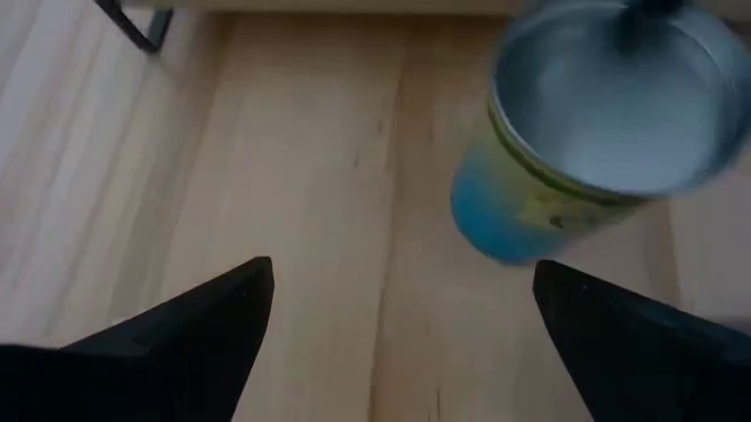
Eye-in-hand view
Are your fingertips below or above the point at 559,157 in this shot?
In the shot, the fingertips are below the point at 559,157.
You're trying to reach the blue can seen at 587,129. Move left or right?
Right, no doubt.
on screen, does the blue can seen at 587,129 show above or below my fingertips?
In the image, the blue can seen at 587,129 is above the fingertips.
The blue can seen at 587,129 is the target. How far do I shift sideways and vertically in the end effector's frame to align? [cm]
Shift 4.5 centimeters to the right and 4.2 centimeters up.
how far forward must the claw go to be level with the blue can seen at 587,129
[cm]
0.5 centimeters along the approach axis.
